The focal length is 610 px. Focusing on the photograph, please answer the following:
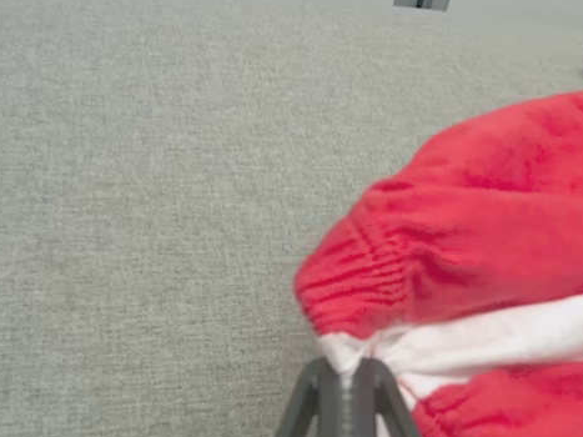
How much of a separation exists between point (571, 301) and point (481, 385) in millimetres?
29

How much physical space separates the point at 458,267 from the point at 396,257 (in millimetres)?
13

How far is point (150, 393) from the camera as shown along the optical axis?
15.8 cm

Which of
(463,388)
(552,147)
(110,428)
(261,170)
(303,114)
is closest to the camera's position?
(463,388)

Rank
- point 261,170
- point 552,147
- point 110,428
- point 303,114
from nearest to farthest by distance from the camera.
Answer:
1. point 110,428
2. point 552,147
3. point 261,170
4. point 303,114

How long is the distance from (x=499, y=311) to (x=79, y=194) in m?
0.147

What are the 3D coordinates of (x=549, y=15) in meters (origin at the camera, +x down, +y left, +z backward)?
(-0.243, -0.310, -0.758)

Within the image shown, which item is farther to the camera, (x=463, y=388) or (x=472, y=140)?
(x=472, y=140)

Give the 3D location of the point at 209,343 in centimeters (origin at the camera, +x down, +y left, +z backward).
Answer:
(3.5, 2.3, -17.1)

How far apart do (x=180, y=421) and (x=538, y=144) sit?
12.2 centimetres

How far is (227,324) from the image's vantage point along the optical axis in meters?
0.177

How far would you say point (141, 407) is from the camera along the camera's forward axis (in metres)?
0.155

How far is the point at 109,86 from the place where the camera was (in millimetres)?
270

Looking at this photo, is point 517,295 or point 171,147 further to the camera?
point 171,147

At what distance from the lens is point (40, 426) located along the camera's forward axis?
0.490 ft

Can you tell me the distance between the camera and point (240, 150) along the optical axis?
0.798ft

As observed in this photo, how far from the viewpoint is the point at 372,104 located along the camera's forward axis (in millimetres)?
282

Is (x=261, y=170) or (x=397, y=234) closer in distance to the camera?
(x=397, y=234)

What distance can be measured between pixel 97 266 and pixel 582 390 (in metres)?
0.138

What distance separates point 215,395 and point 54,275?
2.44 inches

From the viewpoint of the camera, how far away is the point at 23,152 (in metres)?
0.228

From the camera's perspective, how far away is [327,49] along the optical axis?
1.078ft

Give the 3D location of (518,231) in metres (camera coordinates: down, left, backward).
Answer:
(0.002, -0.047, -0.124)
